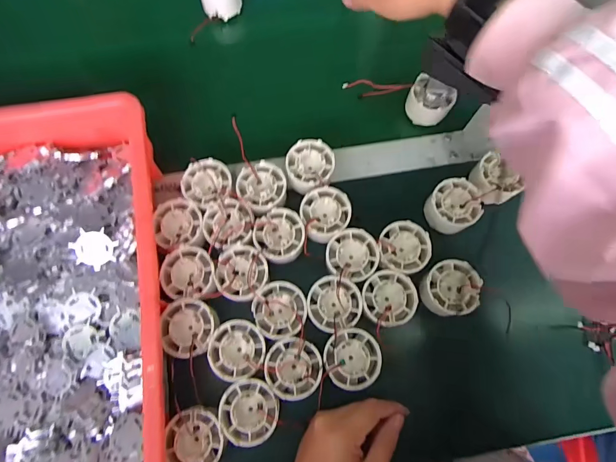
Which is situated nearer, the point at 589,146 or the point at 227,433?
the point at 589,146

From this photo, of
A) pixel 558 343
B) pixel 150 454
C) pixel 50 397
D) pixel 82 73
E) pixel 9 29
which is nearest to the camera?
pixel 150 454

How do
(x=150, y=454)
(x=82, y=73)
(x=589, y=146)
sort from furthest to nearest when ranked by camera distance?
(x=82, y=73), (x=150, y=454), (x=589, y=146)

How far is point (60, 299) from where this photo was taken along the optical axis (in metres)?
0.366

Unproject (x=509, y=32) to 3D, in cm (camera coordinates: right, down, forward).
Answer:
(11.9, -11.7, 21.6)

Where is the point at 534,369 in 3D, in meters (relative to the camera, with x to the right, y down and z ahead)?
(0.240, 0.147, 0.389)

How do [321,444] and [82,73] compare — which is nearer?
[321,444]

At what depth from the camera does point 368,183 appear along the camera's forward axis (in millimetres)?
509

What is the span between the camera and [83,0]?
2.459ft

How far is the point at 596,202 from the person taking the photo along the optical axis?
0.209m

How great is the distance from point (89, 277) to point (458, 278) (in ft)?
1.226

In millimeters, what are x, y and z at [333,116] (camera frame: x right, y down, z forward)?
(41, -185, 587)

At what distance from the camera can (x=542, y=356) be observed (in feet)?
1.271

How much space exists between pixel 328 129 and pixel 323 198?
0.799ft

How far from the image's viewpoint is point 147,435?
0.926ft

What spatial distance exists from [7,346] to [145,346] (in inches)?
6.41

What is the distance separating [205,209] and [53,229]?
0.159 metres

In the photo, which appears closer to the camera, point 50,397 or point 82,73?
point 50,397

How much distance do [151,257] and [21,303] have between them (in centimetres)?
14.9

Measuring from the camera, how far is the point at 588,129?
7.62 inches

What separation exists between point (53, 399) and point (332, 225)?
31.5 centimetres

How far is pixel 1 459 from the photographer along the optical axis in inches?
12.63

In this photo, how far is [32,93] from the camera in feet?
2.389
